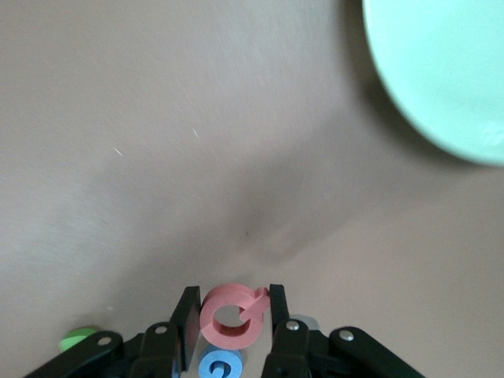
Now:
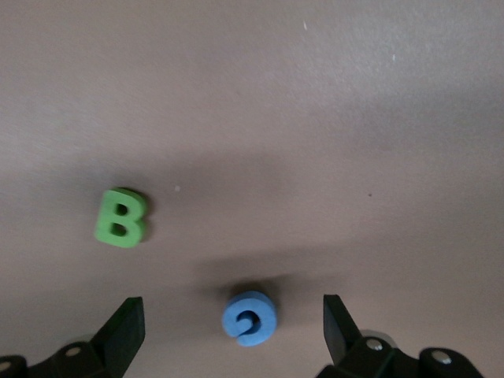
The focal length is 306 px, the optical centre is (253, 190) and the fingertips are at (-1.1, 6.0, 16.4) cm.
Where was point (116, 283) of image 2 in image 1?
out of view
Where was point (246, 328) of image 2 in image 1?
[219, 376]
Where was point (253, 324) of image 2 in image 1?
[225, 371]
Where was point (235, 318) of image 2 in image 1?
[208, 369]
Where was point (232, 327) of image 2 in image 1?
[208, 377]
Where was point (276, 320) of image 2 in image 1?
[240, 360]
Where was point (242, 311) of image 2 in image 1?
[214, 361]
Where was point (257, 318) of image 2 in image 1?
[226, 365]
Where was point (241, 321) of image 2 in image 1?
[214, 371]
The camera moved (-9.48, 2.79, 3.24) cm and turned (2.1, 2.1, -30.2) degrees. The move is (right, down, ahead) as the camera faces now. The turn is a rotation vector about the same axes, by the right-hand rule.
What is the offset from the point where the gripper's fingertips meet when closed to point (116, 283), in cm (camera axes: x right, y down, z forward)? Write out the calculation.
Match in image 1: out of view, so can't triangulate
Depth by eye ≈ 18.5 cm
Right of the camera = (x - centre x) × depth / focal length = (116 - 253) × 18.5 / 306 = -8.3 cm
Down from the camera = (y - centre y) × depth / focal length = (283 - 190) × 18.5 / 306 = 5.6 cm
From the fingertips = (right, down, depth) - fingertips = (-8.3, 5.6, 18.5) - (-1.1, 6.0, 16.4) = (-7.2, -0.4, 2.1) cm
Between the fingers? no
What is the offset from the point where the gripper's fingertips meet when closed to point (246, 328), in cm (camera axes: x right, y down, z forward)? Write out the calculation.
Match in image 1: (219, 376)
Lens distortion: small
Without the rotation = (219, 376) rotated by (-2.1, -2.1, 30.2) degrees = (112, 346)
Parallax in x = 112 - 246 = -134 px
Pixels from centre = 112 - 253 = -141 px
Depth = (focal length × move right - pixels from centre × move ahead) / parallax = (306 × (-9.48) - (-141) × 3.24) / (-134) = (-2900.88 - (-456.84)) / (-134) = -2444.04 / (-134) = 18.2 cm
Right of the camera = (x - centre x) × depth / focal length = (246 - 253) × 18.2 / 306 = -0.4 cm
Down from the camera = (y - centre y) × depth / focal length = (328 - 190) × 18.2 / 306 = 8.2 cm
From the fingertips = (right, down, depth) - fingertips = (-0.4, 8.2, 18.2) - (-1.1, 6.0, 16.4) = (0.7, 2.2, 1.8) cm
Between the fingers? no
